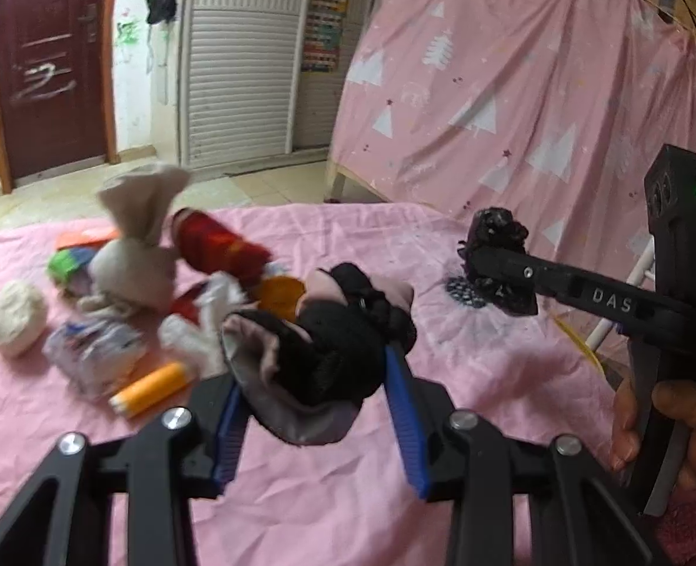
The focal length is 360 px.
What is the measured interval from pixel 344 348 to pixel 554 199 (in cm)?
130.8

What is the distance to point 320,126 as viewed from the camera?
7.836 ft

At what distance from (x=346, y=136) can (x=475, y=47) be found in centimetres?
79.6

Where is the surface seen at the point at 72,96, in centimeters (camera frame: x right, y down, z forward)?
(-172.7, -117.3, 157.4)

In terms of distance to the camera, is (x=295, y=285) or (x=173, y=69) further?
(x=173, y=69)

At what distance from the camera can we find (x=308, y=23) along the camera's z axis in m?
1.808

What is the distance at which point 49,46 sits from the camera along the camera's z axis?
49.43 inches

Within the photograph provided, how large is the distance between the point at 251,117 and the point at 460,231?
1.927 metres

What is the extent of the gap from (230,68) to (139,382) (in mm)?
1999

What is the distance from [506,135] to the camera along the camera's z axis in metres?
1.226

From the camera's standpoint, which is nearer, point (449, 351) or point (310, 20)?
point (449, 351)

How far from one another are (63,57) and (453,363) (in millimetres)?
2550

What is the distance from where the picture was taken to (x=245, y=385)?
0.098 m

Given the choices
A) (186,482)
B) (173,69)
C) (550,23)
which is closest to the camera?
(186,482)

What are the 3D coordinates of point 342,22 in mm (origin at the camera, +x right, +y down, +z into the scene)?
(-5, -1708, 1946)

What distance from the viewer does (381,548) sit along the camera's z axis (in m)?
0.147

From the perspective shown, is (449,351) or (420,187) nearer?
(449,351)

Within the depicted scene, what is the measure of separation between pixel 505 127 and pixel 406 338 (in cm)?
138.0

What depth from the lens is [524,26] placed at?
1.020 meters

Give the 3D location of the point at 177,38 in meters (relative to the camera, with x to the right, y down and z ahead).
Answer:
(-0.828, -1.220, 1.361)

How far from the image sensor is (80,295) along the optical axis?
0.727 ft

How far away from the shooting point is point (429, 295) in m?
0.326

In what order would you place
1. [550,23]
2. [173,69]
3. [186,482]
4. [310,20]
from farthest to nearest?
[310,20] → [173,69] → [550,23] → [186,482]
